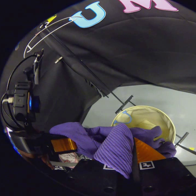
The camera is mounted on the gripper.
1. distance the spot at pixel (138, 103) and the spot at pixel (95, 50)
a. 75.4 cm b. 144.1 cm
a
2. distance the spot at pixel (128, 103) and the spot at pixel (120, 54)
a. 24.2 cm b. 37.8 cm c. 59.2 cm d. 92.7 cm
c
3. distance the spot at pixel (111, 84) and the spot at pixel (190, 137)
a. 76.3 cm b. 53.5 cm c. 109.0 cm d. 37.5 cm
c
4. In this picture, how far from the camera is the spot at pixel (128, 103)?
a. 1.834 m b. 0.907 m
b
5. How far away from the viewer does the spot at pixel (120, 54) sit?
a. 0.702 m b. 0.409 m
a
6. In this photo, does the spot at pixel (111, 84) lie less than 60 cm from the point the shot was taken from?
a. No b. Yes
a
